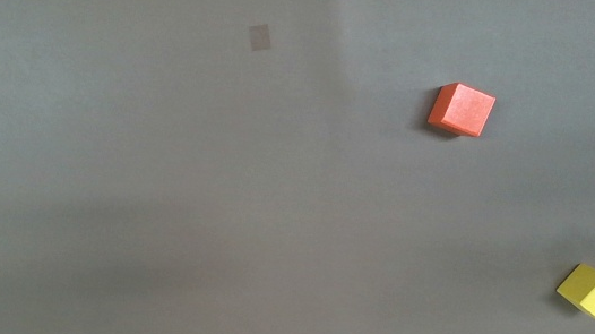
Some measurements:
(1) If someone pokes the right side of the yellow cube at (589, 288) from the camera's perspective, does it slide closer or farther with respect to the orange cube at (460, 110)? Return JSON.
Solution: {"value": "closer"}
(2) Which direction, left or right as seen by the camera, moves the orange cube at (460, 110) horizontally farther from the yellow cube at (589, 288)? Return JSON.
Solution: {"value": "left"}
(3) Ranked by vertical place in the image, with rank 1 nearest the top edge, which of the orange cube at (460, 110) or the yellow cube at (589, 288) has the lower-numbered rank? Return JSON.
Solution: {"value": "the orange cube"}
